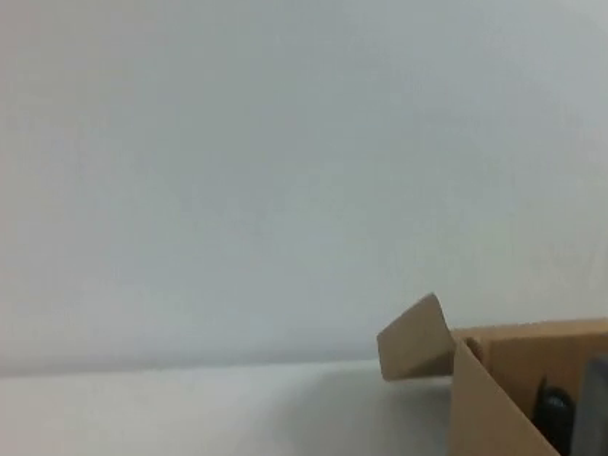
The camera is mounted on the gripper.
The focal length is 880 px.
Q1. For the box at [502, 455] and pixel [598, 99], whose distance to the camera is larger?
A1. pixel [598, 99]

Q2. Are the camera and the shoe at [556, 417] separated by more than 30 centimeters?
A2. Yes

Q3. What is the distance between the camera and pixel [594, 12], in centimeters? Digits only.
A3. 77.0

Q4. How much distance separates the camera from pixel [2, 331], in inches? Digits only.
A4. 31.8

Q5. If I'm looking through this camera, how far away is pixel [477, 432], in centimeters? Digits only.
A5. 54.9

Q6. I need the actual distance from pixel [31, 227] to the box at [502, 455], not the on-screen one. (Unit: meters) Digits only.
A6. 0.461

